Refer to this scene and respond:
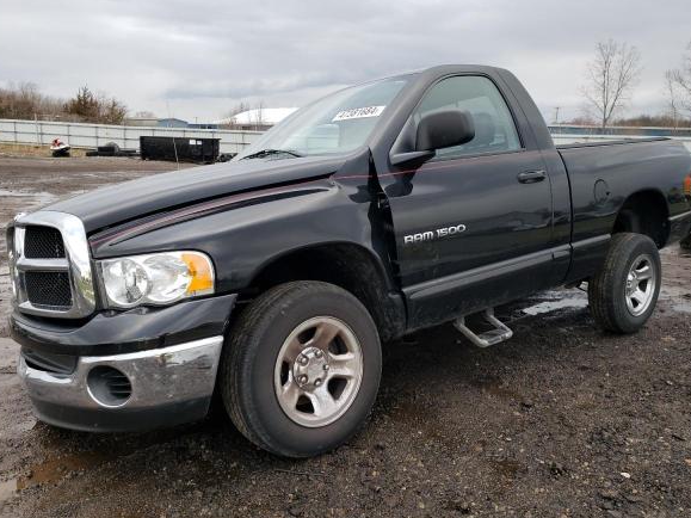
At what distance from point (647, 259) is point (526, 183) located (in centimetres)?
164

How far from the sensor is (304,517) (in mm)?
2352

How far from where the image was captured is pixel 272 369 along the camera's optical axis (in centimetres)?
255

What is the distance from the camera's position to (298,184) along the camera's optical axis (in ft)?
9.19

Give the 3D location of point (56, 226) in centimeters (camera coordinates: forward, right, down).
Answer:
(246, -120, -14)

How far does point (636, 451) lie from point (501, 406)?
0.74 metres

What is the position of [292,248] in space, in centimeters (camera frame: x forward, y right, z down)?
(265, -24, -5)

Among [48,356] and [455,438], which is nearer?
[48,356]

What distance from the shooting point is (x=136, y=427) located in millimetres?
2404

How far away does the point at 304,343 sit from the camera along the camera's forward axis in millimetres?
2775

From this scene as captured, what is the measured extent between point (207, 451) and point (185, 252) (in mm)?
1080

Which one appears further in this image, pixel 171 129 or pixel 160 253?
pixel 171 129

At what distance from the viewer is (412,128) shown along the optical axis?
321 centimetres

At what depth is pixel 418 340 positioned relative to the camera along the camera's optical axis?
4.54 meters

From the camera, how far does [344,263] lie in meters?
2.99

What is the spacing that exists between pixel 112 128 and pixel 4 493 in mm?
44129

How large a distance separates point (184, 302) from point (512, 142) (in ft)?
7.78

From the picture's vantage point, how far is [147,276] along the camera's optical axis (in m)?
2.35

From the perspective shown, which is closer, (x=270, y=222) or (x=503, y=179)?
(x=270, y=222)

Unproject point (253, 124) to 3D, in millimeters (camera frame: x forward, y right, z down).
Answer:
(63851, -9919, -14493)

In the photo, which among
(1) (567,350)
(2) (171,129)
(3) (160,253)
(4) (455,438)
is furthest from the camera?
(2) (171,129)

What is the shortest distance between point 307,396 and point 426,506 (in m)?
0.73

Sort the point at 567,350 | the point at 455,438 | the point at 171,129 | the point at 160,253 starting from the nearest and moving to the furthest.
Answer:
the point at 160,253 → the point at 455,438 → the point at 567,350 → the point at 171,129
